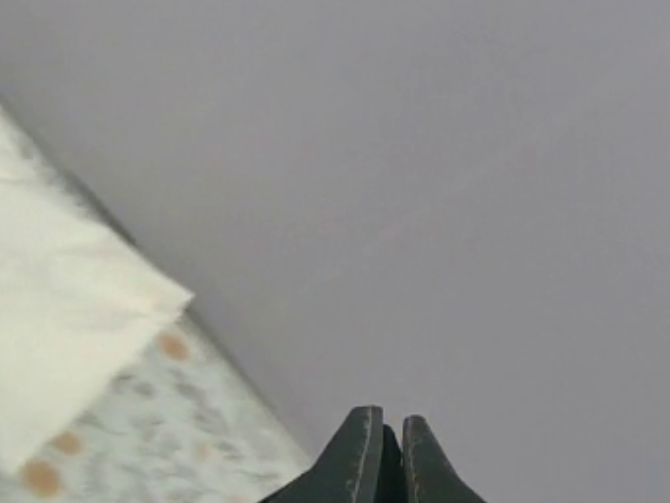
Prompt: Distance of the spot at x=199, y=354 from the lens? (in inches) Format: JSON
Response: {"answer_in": 29.7}

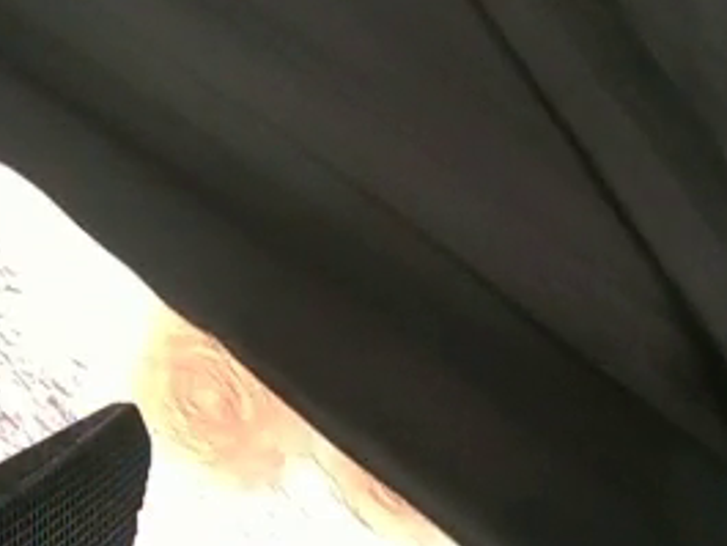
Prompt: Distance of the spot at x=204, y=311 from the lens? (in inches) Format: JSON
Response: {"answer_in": 8.2}

